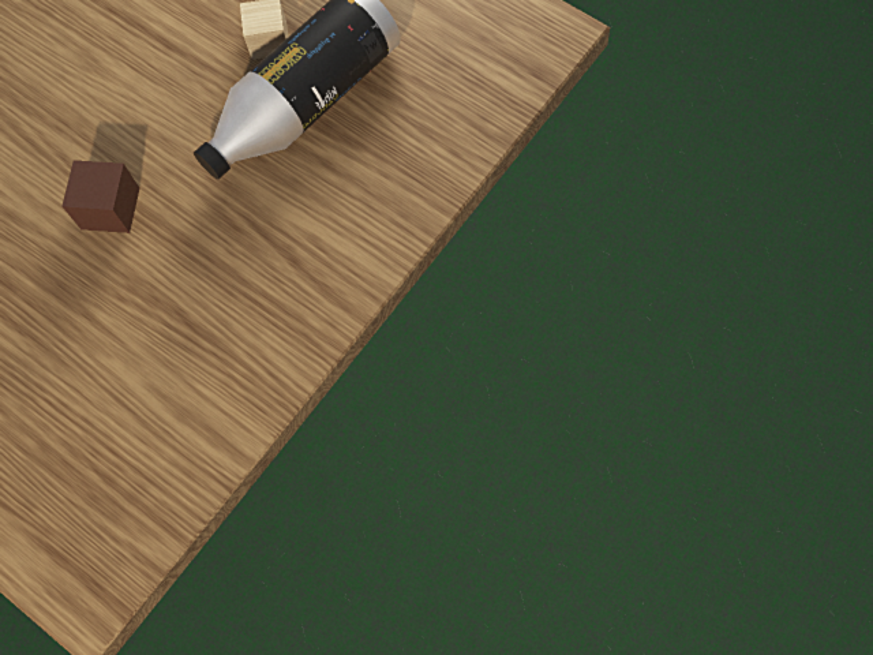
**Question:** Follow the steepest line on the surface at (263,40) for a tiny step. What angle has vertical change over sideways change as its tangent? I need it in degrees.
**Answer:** 89

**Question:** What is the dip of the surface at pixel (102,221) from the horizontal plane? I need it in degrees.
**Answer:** 90

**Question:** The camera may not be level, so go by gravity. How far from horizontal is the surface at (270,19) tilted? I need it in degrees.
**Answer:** 0

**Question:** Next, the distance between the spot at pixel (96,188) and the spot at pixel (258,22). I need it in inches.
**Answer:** 8

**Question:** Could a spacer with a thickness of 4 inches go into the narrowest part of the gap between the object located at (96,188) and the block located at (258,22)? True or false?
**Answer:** True.

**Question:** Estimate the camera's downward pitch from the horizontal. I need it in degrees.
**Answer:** 69

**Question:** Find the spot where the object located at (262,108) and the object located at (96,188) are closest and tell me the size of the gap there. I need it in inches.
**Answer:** 2

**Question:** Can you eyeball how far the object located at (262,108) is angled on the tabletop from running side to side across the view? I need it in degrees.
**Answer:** 47

